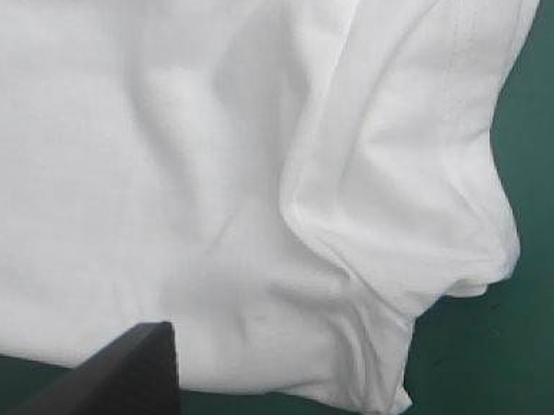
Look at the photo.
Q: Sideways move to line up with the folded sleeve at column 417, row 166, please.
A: 1.5 cm to the right
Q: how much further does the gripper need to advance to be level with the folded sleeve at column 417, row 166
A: 15.3 cm
